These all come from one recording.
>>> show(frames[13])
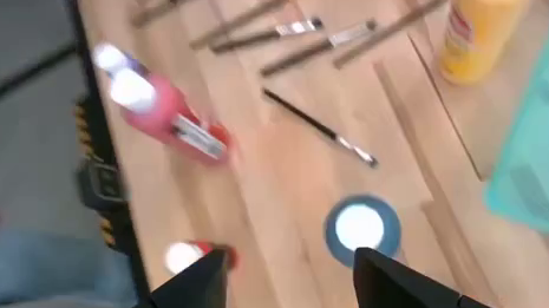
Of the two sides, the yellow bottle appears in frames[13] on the right.
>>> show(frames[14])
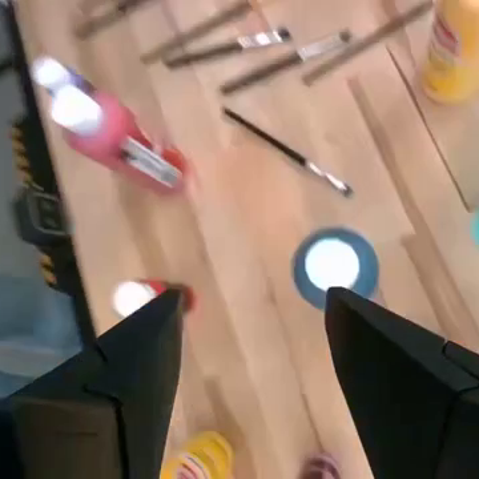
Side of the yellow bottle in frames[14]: right.
